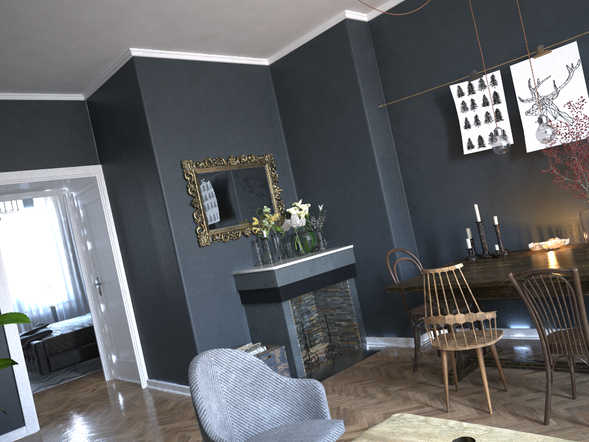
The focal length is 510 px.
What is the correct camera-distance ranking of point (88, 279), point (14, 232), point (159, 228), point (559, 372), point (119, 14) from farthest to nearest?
point (14, 232) > point (88, 279) > point (159, 228) > point (119, 14) > point (559, 372)

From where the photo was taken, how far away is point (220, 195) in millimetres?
4644

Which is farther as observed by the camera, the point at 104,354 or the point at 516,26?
the point at 104,354

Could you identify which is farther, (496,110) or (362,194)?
(362,194)

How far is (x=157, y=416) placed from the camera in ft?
13.5

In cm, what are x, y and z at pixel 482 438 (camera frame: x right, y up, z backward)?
(54, -60, -147)

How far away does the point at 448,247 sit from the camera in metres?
4.44

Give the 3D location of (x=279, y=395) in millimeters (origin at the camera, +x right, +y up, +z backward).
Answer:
(-66, -742, -2282)

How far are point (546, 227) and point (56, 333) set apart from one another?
18.9 feet

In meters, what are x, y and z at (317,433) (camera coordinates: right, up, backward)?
(0.10, -0.84, -2.09)

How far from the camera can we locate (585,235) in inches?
131

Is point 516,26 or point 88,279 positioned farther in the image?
point 88,279

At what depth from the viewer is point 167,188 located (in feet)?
14.2

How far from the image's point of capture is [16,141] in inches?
184

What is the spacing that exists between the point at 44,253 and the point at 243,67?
5.85m

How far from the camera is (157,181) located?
14.2ft

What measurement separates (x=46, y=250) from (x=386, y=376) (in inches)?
284

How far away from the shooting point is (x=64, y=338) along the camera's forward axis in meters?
6.42

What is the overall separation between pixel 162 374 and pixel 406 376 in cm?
238

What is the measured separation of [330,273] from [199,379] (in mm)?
2706

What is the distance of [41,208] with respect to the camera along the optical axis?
899 centimetres

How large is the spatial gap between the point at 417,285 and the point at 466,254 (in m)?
1.26

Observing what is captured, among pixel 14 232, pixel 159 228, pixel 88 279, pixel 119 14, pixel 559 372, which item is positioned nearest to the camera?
pixel 559 372
